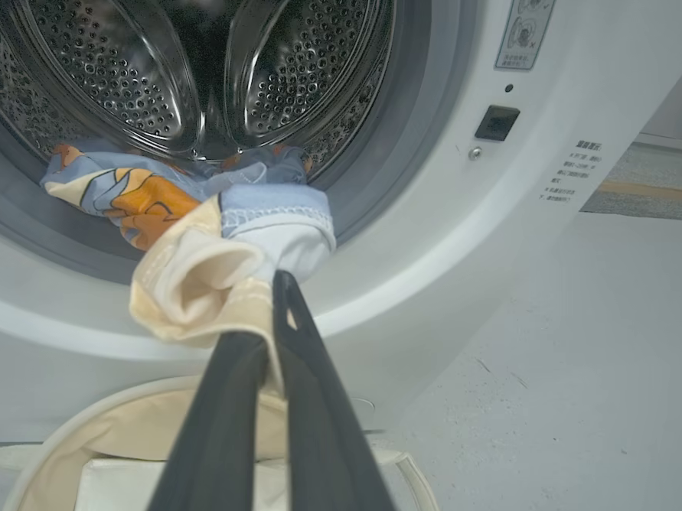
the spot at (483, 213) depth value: 0.305 meters
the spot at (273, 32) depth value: 0.494 meters
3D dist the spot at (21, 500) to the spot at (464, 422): 0.599 meters
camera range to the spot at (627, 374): 0.828 meters
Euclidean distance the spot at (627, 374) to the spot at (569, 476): 0.308 meters
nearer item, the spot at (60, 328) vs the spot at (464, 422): The spot at (60, 328)
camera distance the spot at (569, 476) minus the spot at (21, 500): 0.382 meters
